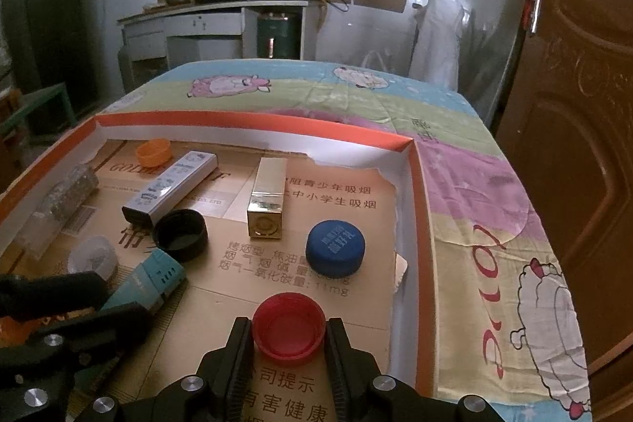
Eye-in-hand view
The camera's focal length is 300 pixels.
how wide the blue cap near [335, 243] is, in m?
Around 0.028 m, I'd say.
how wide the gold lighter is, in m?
Around 0.018 m, I'd say.
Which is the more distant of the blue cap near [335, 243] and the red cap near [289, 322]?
Farther: the blue cap
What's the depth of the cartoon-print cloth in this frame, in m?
Close to 0.127 m.
